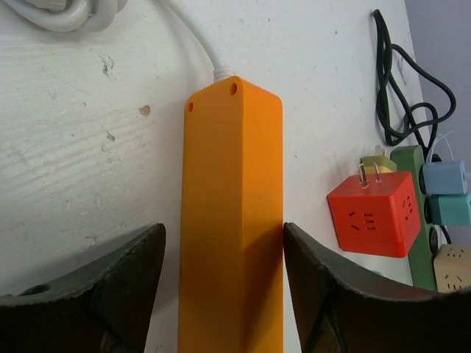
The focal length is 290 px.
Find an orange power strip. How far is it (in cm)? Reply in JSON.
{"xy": [231, 272], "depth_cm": 13.0}
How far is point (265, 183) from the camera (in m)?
0.140
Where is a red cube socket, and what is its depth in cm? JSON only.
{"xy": [375, 213], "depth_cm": 24.2}
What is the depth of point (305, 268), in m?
0.101
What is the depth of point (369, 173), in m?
0.289
